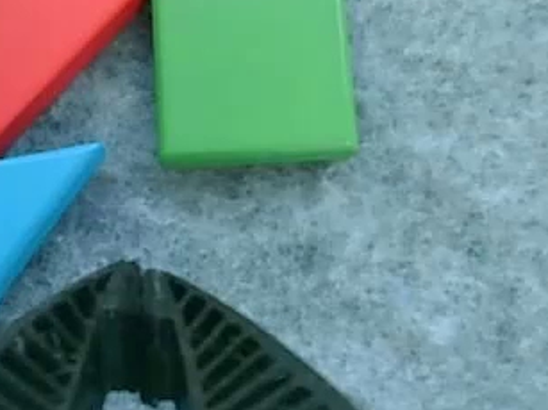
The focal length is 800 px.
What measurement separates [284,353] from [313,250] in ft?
0.149

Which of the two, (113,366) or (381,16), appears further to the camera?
(381,16)

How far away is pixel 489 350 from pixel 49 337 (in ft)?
0.262

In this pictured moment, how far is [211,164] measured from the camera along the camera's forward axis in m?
0.143

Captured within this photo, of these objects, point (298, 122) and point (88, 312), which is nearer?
point (88, 312)

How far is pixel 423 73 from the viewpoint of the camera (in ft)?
0.509

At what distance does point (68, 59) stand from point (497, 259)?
85 mm

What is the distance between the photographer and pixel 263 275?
0.484ft

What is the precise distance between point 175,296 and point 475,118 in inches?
2.74

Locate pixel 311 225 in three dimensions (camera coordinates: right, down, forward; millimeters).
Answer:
(7, 4, 149)

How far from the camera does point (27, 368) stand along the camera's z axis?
99 mm

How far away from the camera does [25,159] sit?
0.138 meters

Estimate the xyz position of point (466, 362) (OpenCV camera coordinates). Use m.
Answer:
(0.033, 0.027, 0.147)

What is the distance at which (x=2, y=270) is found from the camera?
0.136 meters

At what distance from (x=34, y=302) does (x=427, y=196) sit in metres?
0.074

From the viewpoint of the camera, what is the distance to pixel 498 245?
0.496ft

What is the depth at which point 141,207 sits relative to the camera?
14.8 cm

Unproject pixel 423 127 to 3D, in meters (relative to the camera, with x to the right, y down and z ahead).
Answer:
(0.028, -0.015, 0.153)

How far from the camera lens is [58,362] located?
3.98 inches

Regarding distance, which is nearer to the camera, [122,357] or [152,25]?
[122,357]

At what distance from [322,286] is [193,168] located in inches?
1.23
